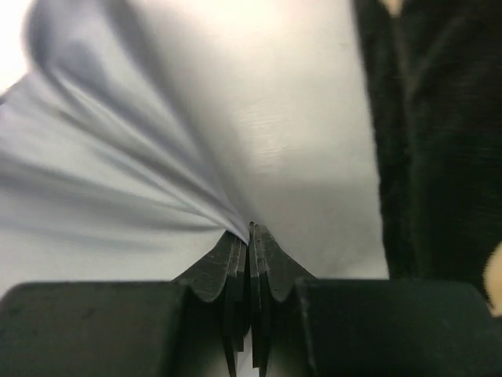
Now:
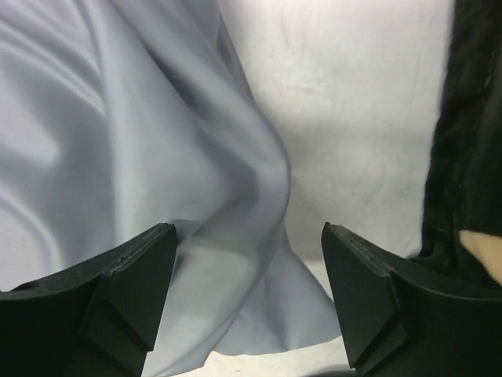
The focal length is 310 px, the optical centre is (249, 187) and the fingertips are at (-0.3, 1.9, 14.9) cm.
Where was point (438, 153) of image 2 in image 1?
[386, 211]
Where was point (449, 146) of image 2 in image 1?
[393, 206]
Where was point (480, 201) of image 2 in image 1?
[423, 256]
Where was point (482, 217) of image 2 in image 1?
[428, 270]
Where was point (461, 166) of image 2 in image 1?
[405, 222]
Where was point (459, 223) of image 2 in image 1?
[416, 275]
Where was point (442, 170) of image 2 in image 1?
[393, 226]
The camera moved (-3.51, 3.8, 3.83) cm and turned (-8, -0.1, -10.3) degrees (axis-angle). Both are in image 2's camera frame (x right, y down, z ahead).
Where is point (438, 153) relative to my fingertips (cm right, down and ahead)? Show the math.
Same point in image 1: (386, 211)
Lens distortion: small
With the camera's turn undone = (386, 211) rotated by (8, 0.1, 10.3) degrees = (383, 192)
Parallax in x = 383 - 438 = -55 px
Pixels from centre = 383 - 249 = 134 px
Depth = (focal length · move right - pixels from centre · move ahead) / parallax = (310 · (-3.51) - 134 · 3.83) / (-55) = (-1088.1 - 513.22) / (-55) = -1601.32 / (-55) = 29.1 cm
Right of the camera ≈ 17.9 cm
Down from the camera ≈ -3.2 cm
Offset = (right, down, depth) - fingertips = (17.9, -3.2, 29.1) - (-0.3, 1.9, 14.9) = (18.2, -5.1, 14.2) cm
Between the fingers? no
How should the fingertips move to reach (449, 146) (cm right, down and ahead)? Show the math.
Same point in image 1: (393, 206)
Lens distortion: small
With the camera's turn undone = (393, 206) rotated by (8, 0.1, 10.3) degrees = (391, 188)
Parallax in x = 391 - 449 = -58 px
Pixels from centre = 391 - 249 = 142 px
Depth = (focal length · move right - pixels from centre · move ahead) / parallax = (310 · (-3.51) - 142 · 3.83) / (-58) = (-1088.1 - 543.86) / (-58) = -1631.96 / (-58) = 28.1 cm
Right of the camera ≈ 18.4 cm
Down from the camera ≈ -3.8 cm
Offset = (right, down, depth) - fingertips = (18.4, -3.8, 28.1) - (-0.3, 1.9, 14.9) = (18.7, -5.7, 13.2) cm
Between the fingers? no
